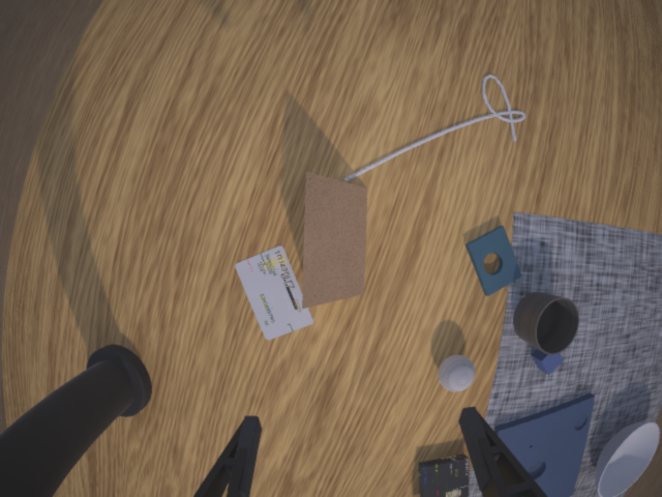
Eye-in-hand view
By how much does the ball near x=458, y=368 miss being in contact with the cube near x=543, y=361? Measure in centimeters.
8.6 centimetres.
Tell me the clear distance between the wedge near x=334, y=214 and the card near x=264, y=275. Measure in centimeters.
0.6 centimetres.
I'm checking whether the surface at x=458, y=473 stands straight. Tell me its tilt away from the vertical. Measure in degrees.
72°.
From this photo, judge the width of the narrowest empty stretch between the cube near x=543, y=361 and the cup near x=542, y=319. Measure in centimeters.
0.7 centimetres.
